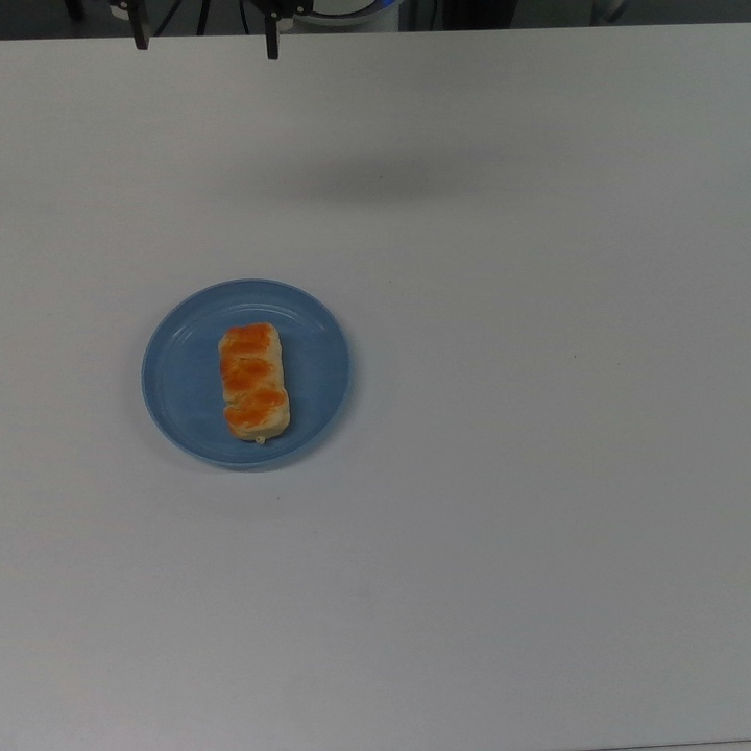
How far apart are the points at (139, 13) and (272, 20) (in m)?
0.096
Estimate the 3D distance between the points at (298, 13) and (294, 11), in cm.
0.3
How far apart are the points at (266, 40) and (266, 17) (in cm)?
2.1
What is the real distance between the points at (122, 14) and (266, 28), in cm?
9.9
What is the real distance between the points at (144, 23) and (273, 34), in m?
0.096
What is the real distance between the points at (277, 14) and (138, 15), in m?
0.100
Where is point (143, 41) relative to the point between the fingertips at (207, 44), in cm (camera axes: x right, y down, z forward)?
-4.3, 0.1, -0.9
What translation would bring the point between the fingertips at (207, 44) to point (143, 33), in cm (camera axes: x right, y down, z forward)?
-4.3, -0.4, -1.0
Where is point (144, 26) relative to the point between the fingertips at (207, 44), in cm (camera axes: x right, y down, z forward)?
-4.3, -1.0, -0.7
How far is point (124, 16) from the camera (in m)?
0.640
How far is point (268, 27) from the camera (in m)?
0.640
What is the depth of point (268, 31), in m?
0.644
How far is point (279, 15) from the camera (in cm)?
62.8
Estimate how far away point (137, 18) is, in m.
0.638
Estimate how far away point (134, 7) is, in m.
0.631
